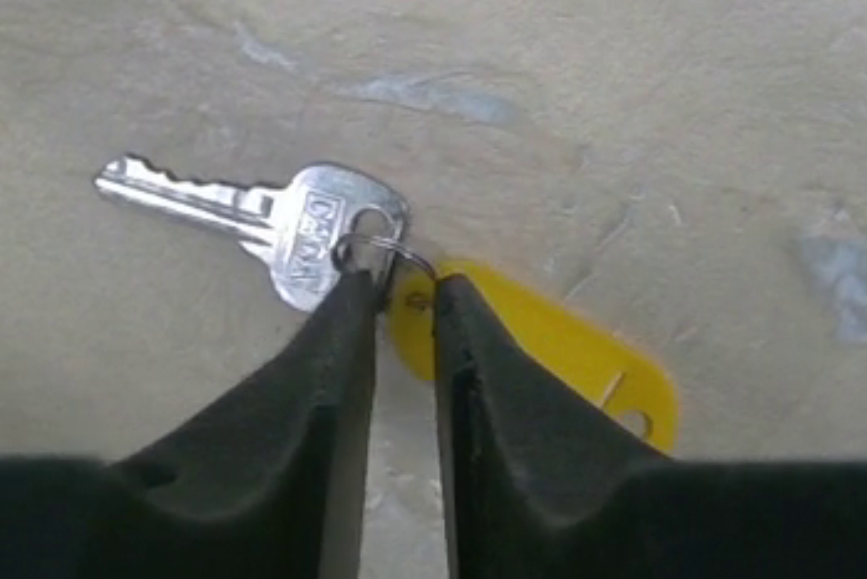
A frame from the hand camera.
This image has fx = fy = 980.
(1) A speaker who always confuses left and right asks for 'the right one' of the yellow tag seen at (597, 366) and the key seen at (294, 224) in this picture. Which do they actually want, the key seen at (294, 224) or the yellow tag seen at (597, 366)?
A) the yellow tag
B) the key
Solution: B
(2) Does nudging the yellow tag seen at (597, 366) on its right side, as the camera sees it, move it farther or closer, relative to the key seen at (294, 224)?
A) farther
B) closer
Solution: B
